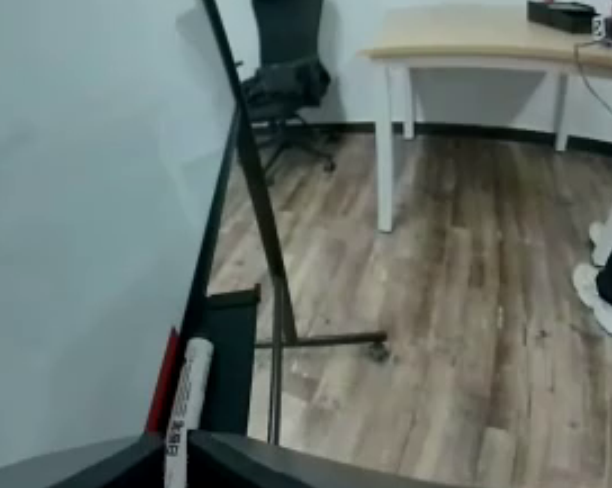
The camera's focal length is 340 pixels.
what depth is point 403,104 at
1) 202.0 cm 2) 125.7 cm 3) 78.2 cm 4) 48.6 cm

1)

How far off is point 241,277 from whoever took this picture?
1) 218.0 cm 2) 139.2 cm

2)

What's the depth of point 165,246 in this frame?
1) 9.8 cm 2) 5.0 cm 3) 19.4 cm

3)

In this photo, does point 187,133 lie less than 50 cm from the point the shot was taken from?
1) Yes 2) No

1)

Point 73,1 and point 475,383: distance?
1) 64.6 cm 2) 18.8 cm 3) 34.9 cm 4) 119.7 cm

4)

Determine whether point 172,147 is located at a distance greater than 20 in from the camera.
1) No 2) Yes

1)

